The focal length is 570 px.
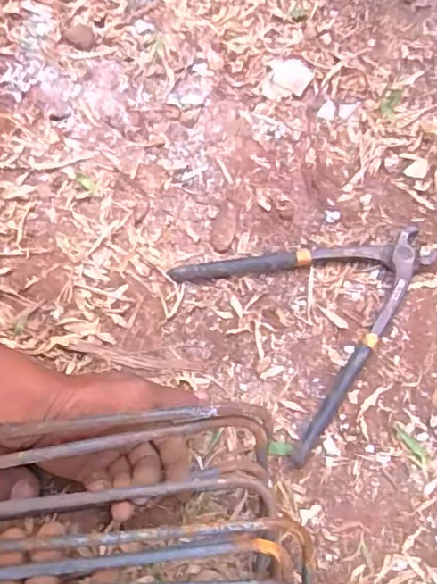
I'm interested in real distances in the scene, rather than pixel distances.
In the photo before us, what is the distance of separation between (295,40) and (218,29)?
0.084 metres

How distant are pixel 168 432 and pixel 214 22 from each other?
48.3cm

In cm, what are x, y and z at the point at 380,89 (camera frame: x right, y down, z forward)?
(16.2, -20.0, 59.3)

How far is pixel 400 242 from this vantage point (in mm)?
488

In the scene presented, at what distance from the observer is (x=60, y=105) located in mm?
593

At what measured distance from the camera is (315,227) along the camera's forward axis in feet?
1.725

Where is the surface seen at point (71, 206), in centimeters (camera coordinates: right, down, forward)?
(-13.4, -7.7, 53.3)

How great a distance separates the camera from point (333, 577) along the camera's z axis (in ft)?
1.267

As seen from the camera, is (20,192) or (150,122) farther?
(150,122)

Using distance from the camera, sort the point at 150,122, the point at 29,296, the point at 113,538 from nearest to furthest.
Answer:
1. the point at 113,538
2. the point at 29,296
3. the point at 150,122

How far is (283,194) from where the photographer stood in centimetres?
54.4

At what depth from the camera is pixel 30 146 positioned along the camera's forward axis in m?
0.562

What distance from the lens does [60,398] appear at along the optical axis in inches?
13.64

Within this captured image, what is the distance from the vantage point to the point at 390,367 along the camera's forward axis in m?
0.459

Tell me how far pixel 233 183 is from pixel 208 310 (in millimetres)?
136

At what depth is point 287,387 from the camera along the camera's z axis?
0.453m

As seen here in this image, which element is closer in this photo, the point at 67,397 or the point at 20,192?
the point at 67,397

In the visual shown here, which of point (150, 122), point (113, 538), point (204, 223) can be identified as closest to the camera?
point (113, 538)

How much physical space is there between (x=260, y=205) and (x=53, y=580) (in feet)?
1.175

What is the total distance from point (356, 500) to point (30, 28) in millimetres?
573

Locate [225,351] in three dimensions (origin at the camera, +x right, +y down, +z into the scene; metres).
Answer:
(0.006, 0.050, 0.471)

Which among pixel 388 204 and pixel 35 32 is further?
pixel 35 32

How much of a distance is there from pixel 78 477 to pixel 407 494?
9.44 inches
